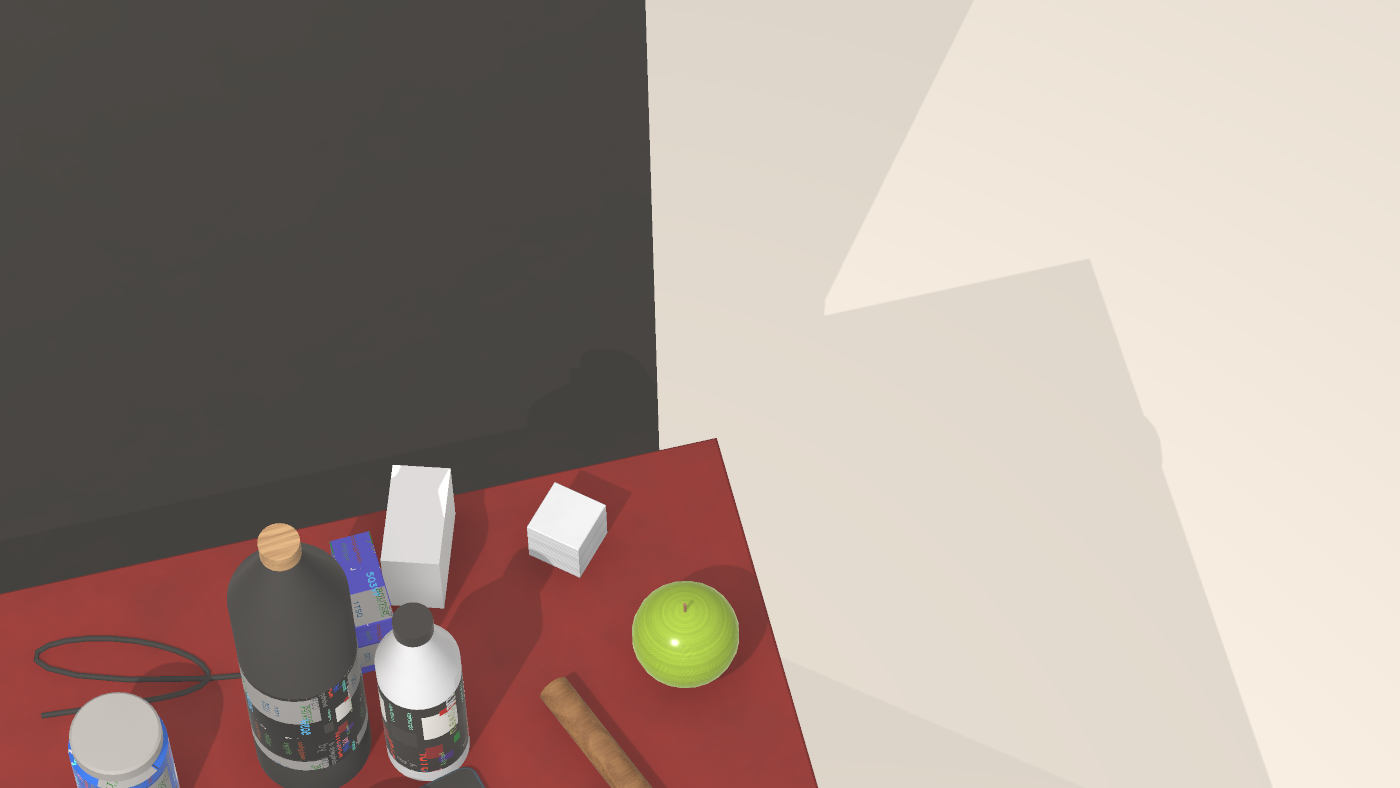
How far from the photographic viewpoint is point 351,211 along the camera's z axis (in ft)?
12.375

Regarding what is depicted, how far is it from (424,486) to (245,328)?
0.361 metres

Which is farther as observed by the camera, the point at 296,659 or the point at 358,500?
the point at 358,500

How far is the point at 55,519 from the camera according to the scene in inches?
159.93

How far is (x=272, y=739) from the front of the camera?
11.365 feet

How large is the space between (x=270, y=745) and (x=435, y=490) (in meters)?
0.245

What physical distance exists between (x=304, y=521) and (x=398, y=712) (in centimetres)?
74.7

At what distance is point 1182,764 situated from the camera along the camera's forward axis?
14.485ft

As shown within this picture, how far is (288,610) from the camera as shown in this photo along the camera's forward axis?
3.312 metres

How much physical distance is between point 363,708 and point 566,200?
1.788 feet

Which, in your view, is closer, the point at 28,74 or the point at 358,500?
the point at 28,74

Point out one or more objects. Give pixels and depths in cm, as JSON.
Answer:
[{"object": "jar", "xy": [120, 745], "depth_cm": 341.3}]

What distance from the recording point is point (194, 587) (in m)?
3.621

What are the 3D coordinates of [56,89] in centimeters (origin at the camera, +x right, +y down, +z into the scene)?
(-48.7, -23.0, 353.6)

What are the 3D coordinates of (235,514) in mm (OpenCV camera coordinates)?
(-410, 106, 4130)

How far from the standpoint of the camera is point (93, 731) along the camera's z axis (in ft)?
11.218

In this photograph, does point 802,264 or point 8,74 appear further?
point 802,264

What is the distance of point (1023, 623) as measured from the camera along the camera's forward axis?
14.745 ft
